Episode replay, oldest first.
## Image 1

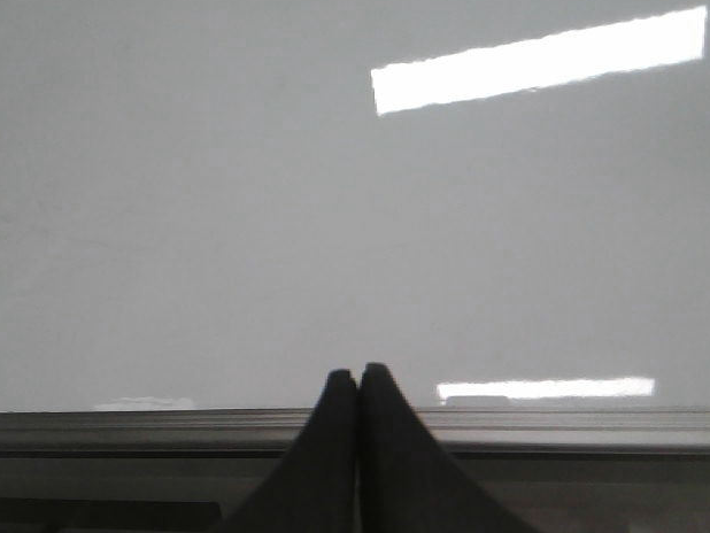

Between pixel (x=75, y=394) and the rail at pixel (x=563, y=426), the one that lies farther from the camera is pixel (x=75, y=394).
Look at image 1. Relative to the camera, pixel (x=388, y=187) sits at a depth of 32 centimeters.
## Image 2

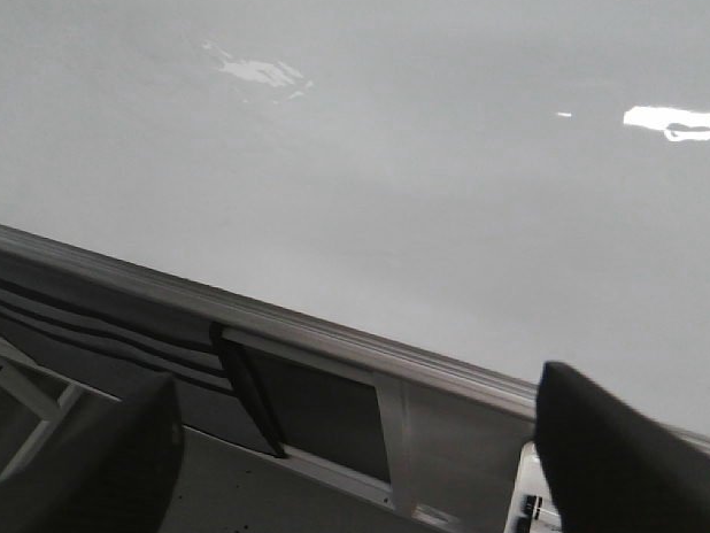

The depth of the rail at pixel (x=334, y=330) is 31 centimeters.
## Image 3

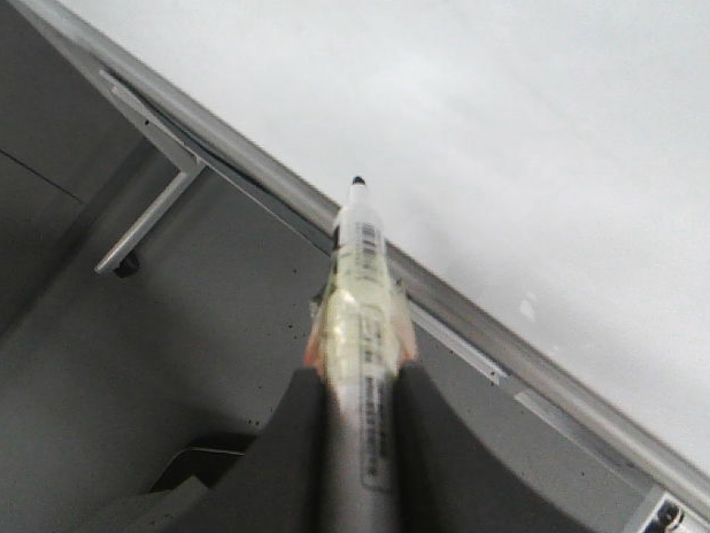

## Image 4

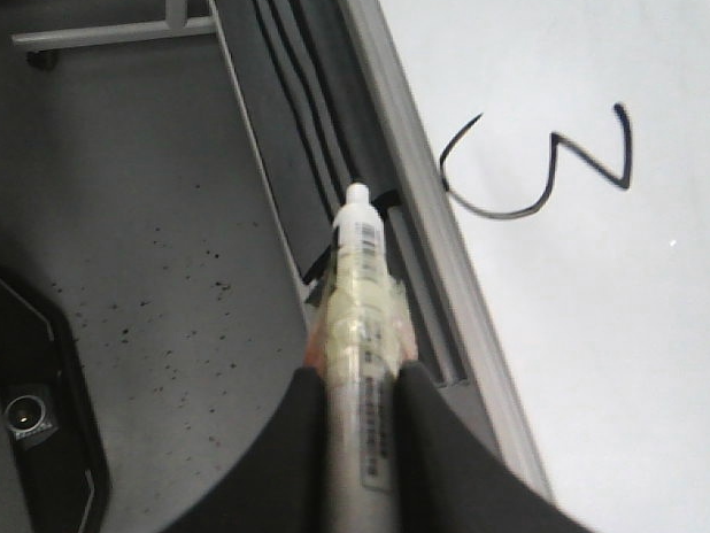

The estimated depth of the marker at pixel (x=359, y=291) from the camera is 13 centimeters.
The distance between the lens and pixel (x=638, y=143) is 24 centimeters.
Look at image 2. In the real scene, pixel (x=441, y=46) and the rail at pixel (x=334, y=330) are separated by 16 centimeters, point to point.
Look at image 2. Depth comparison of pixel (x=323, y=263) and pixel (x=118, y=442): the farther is pixel (x=323, y=263).
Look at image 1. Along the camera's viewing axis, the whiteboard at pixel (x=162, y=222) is 35 centimeters out.
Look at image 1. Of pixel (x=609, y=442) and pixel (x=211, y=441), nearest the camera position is pixel (x=609, y=442).
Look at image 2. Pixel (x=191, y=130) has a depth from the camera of 32 centimeters.
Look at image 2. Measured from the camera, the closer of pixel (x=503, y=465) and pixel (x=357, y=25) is pixel (x=357, y=25).
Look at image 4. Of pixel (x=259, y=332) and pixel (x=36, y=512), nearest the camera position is pixel (x=36, y=512).
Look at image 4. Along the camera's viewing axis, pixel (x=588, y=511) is 27 centimeters out.
